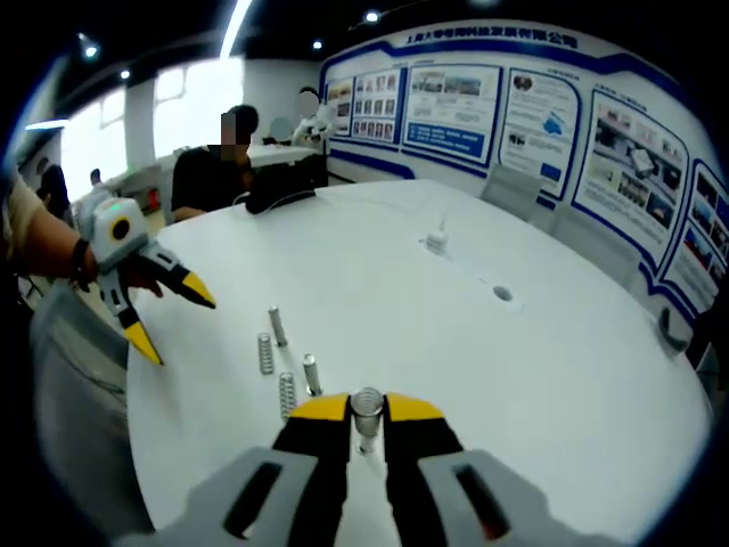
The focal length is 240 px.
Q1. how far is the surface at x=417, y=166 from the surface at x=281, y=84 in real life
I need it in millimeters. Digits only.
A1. 3277

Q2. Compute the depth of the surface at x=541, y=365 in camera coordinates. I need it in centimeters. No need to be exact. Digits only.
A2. 26

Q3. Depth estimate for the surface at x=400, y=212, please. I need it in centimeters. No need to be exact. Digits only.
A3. 65

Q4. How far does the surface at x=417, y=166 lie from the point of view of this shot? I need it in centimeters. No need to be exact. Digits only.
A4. 257

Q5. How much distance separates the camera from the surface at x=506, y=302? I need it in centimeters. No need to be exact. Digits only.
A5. 37

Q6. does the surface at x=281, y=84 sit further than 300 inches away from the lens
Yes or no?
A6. No.

